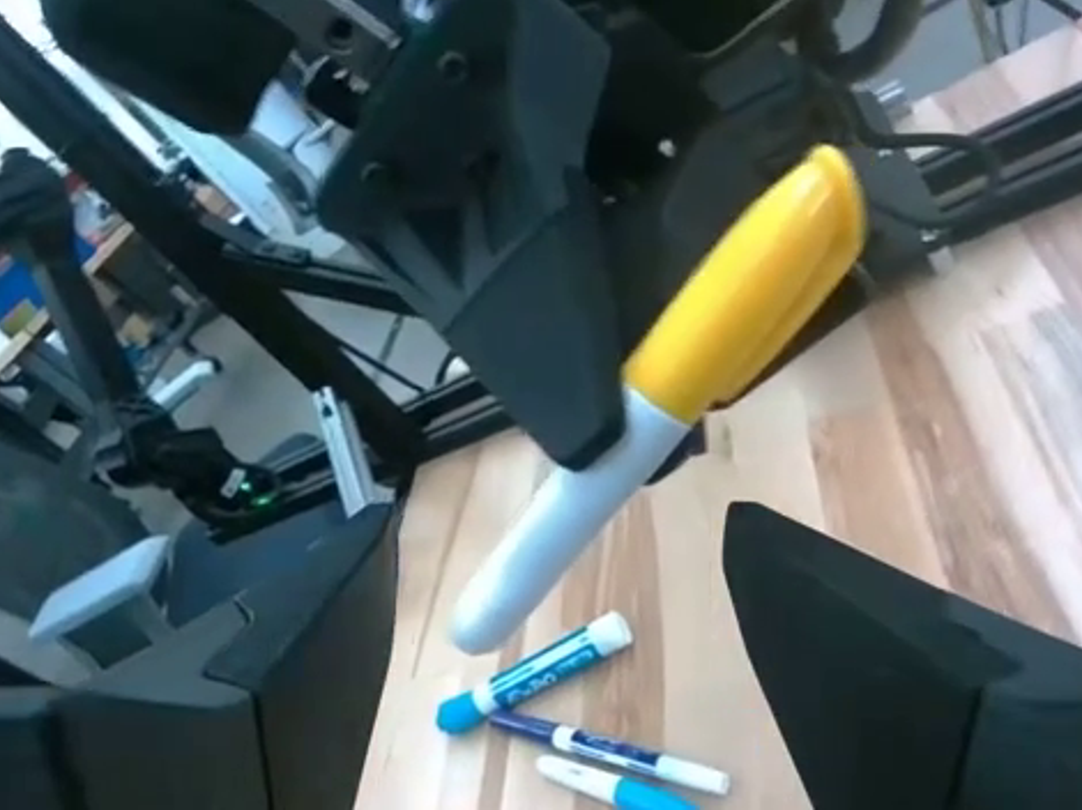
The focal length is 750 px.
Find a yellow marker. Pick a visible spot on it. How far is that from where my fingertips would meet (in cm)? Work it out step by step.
Where the fingertips would meet: pixel (564, 527), depth ≈ 10.9 cm
Yellow marker: pixel (767, 277), depth ≈ 9.4 cm
Ahead = object depth - fingertip depth = 9.4 - 10.9 = -1.5 cm
Right of the fingertips ≈ 2.4 cm
Down from the fingertips ≈ -3.4 cm
Straight-line distance = √(ahead² + right² + down²) = √((-1.5)² + 2.4² + (-3.4)²) = 4.4 cm
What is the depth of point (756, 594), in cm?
9.4
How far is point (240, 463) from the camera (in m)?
0.759
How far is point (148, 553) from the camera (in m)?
1.043
